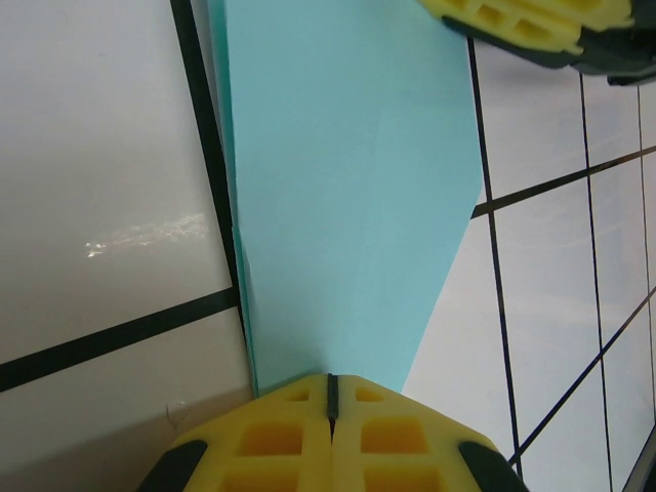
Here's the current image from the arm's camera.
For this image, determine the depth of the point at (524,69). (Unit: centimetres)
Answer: Close to 15.9 centimeters.
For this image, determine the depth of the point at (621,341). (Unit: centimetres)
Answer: Close to 24.5 centimeters.
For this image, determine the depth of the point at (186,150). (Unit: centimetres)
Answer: Close to 7.5 centimeters.
